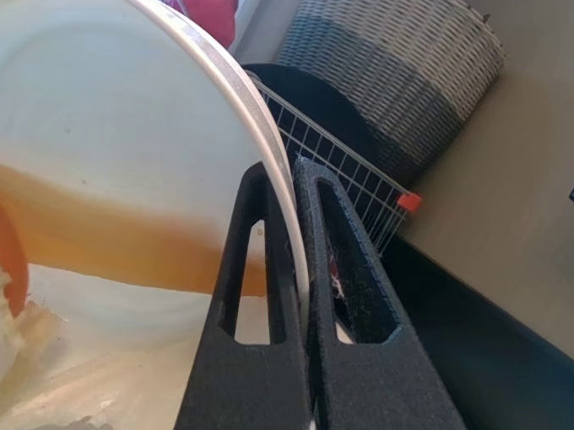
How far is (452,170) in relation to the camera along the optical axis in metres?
1.044

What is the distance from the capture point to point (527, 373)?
2.551ft

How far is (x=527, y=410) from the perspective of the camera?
2.489ft

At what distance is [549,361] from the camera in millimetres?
758

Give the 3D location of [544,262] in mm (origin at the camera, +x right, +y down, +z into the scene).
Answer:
(369, 68, 817)

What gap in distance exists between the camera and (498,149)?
38.14 inches

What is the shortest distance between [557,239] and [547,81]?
290mm

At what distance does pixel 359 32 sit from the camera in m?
0.961

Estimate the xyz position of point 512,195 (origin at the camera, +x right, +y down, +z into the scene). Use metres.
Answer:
(0.362, -0.033, 0.909)

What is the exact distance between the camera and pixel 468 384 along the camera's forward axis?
84.9 cm

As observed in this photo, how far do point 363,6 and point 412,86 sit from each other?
168 mm

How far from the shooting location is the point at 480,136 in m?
1.013

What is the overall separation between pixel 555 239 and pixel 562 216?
0.037 m

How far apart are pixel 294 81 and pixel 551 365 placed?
57.3 cm

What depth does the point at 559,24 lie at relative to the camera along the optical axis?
95.9 centimetres

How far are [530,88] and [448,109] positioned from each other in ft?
0.446

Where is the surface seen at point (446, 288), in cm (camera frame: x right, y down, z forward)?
(26.7, 12.4, 94.7)

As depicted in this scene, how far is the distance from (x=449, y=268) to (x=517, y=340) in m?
0.188
